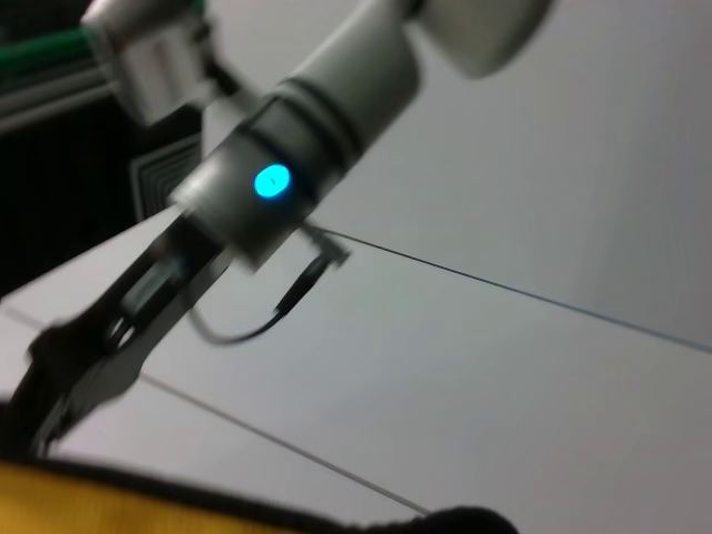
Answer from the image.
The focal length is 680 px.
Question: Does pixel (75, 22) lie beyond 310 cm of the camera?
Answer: nope

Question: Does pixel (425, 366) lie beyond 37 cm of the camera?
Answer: yep

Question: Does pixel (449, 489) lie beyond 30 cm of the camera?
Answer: yep

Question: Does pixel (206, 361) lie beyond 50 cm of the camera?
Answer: yep

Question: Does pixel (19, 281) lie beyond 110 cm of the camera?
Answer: yep

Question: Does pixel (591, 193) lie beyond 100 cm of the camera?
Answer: nope

